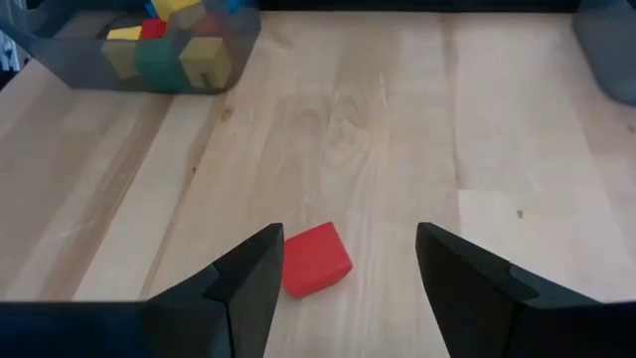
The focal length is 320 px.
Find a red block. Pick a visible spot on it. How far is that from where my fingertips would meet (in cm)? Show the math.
Where the fingertips would meet: pixel (350, 236), depth ≈ 10.9 cm
Red block: pixel (316, 263), depth ≈ 17.7 cm
Ahead = object depth - fingertip depth = 17.7 - 10.9 = 6.8 cm
Right of the fingertips ≈ -1.2 cm
Down from the fingertips ≈ 2.6 cm
Straight-line distance = √(ahead² + right² + down²) = √(6.8² + (-1.2)² + 2.6²) = 7.4 cm
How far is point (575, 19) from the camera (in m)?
0.29
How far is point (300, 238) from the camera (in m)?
0.18
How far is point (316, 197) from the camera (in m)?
0.22
